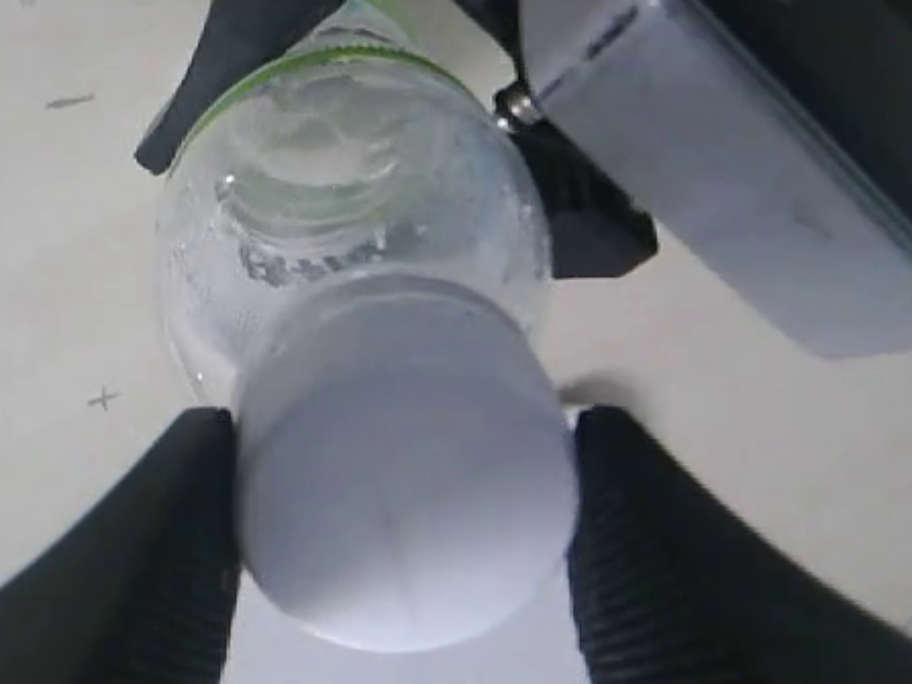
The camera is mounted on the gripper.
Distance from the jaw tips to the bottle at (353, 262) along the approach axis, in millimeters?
25

